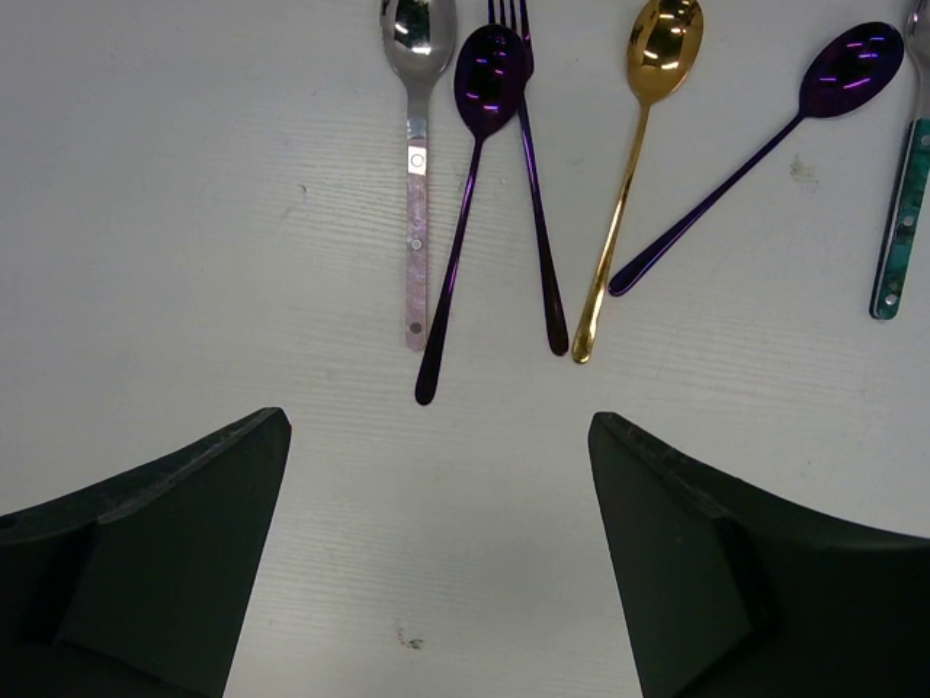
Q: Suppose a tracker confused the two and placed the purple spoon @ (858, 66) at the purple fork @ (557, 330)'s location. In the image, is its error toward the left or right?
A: left
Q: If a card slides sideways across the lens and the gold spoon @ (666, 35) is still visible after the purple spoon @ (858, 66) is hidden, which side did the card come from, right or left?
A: right
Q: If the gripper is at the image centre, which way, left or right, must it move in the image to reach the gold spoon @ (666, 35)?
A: right
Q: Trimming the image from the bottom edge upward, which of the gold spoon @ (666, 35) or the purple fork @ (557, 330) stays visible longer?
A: the gold spoon
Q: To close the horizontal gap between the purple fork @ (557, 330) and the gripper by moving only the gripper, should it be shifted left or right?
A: right
